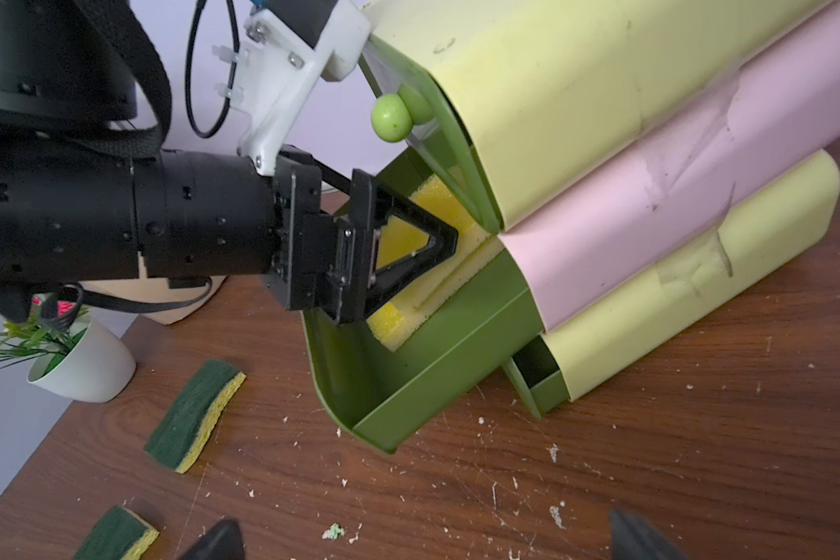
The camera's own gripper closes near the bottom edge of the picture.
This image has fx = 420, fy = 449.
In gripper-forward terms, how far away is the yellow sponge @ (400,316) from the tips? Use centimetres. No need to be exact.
20 centimetres
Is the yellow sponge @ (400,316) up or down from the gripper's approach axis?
Down
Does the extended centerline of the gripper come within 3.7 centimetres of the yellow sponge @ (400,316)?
No
